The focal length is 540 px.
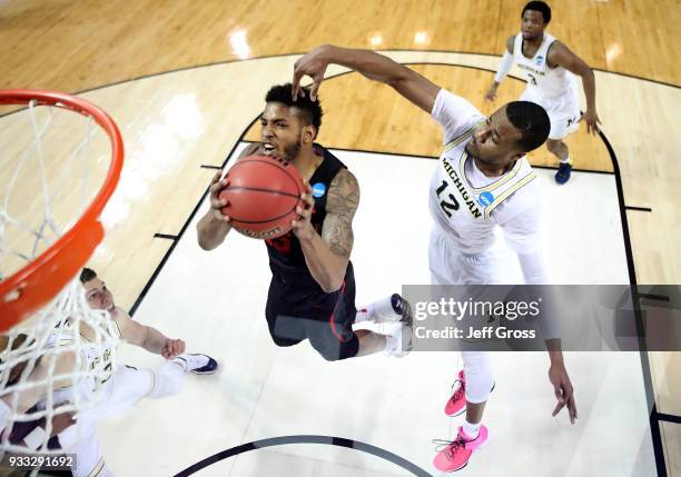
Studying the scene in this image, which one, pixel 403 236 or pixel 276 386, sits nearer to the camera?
pixel 276 386

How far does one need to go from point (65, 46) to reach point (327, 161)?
5.57 m

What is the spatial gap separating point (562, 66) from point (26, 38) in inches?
247

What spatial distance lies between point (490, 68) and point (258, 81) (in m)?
2.36

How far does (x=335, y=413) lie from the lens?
2.93 metres

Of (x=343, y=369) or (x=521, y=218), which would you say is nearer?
(x=521, y=218)

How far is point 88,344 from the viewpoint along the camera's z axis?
88.1 inches

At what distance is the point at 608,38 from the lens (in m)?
6.03

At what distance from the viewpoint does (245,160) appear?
2111 millimetres

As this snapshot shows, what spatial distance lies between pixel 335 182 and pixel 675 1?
655 centimetres

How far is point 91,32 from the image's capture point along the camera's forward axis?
670cm

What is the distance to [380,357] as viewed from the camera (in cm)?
316

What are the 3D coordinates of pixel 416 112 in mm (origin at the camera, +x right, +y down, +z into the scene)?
(701, -1157, 5008)

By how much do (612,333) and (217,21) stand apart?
19.2 ft

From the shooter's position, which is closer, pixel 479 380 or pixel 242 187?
pixel 242 187

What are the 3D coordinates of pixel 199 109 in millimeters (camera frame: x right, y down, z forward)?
(-1355, -1243, 5238)

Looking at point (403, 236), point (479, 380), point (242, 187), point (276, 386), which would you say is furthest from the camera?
point (403, 236)

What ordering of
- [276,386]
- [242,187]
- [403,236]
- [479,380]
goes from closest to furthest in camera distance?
1. [242,187]
2. [479,380]
3. [276,386]
4. [403,236]

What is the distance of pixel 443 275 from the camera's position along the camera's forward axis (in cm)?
280

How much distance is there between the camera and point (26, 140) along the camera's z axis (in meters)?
4.97

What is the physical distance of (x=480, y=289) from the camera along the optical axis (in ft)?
8.96

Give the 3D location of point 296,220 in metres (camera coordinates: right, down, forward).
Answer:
(-0.15, -0.06, 1.90)

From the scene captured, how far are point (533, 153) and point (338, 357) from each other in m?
2.62
